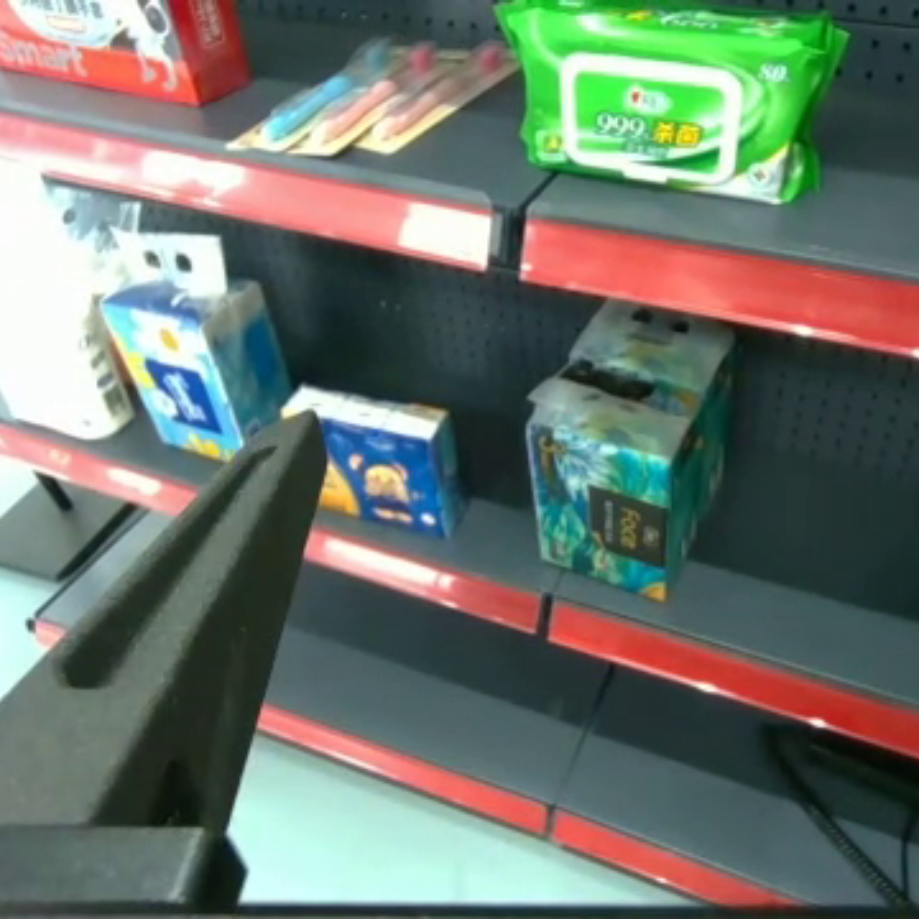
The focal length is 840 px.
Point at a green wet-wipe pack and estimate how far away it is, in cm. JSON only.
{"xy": [675, 90], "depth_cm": 50.2}
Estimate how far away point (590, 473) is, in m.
0.706
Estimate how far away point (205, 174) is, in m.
0.592
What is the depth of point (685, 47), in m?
0.488
